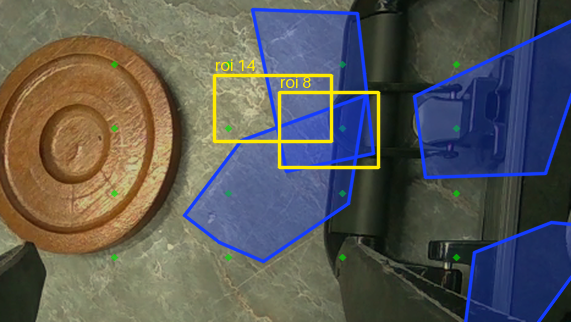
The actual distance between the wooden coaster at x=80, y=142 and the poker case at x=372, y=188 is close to 14.4cm.
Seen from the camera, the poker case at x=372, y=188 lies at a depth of 21.2cm.
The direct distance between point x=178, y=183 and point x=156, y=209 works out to 1.6cm.
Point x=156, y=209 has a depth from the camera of 24.5cm.
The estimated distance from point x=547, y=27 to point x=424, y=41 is 6.3cm.
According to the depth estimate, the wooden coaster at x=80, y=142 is 25.5cm from the camera.
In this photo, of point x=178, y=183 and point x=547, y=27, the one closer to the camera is point x=547, y=27.
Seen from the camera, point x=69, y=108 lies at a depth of 25.7cm.
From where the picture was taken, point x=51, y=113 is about 25.7cm away.
